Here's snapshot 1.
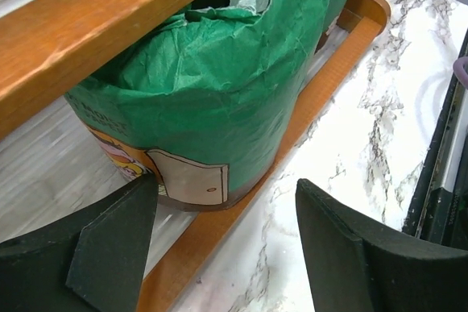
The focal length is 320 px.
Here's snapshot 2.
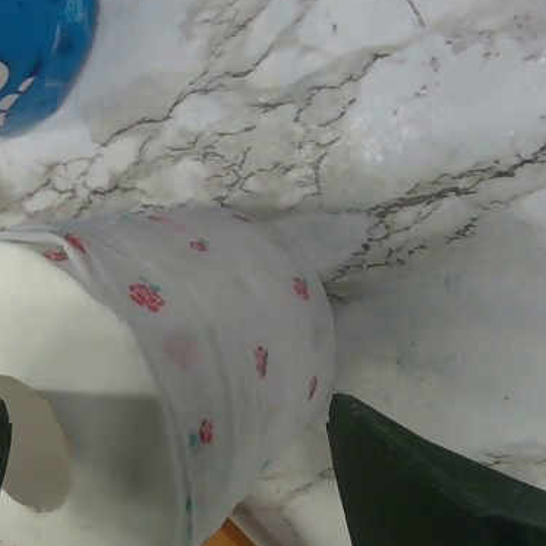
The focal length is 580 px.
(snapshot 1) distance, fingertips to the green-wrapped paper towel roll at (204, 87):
8 cm
